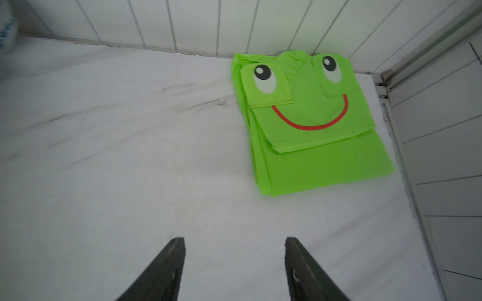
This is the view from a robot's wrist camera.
Estimate how far the folded raincoat sits to the left or right of the gripper tips. Right: 12.1 cm.
Tell me how much farther the gripper must advance to line up with the folded raincoat. About 20.6 cm.
How far forward, along the gripper's axis, is the metal rail from the tips of the jaws? About 25.3 cm.
Work out how far left or right the metal rail is from the claw. Right: 33.8 cm.
